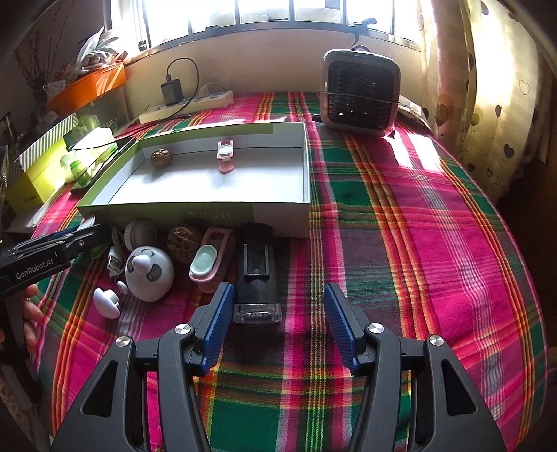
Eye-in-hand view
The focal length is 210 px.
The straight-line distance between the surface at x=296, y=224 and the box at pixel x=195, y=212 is 73 millimeters.
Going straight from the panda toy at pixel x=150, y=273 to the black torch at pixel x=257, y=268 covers 74 millimeters.
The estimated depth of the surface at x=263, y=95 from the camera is 471 millimeters.
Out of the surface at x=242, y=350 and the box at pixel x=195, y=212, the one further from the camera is the box at pixel x=195, y=212.
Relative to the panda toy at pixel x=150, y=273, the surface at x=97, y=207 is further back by 22 millimeters.
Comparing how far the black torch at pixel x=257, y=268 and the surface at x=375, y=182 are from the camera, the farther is the surface at x=375, y=182.
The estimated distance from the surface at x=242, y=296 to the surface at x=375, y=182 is 178 millimeters.
